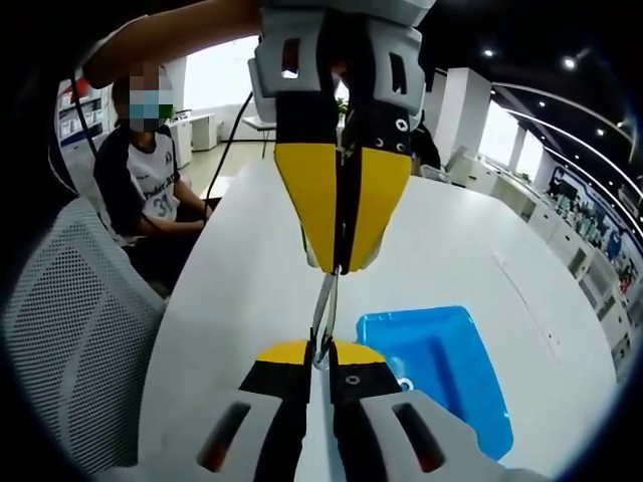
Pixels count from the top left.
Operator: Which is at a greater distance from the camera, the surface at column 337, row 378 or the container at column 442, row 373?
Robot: The container at column 442, row 373
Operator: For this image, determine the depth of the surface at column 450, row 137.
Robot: Roughly 128.8 inches
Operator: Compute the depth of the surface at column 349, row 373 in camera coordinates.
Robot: Roughly 2.9 inches
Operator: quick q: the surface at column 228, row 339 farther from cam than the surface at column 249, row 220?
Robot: No
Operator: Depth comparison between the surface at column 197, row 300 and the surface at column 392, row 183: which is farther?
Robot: The surface at column 197, row 300
